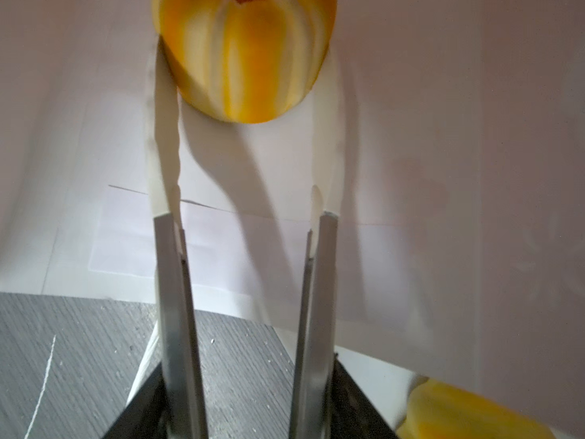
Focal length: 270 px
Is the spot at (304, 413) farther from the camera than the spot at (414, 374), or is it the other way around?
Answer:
The spot at (414, 374) is further away.
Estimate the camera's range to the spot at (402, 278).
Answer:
Approximately 17 cm.
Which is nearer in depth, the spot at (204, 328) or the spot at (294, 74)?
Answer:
It's the spot at (294, 74).
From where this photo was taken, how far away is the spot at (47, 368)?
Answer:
Approximately 15 cm.
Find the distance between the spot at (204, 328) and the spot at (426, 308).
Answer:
~13 cm
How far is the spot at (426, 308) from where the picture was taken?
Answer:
Depth: 17 cm.
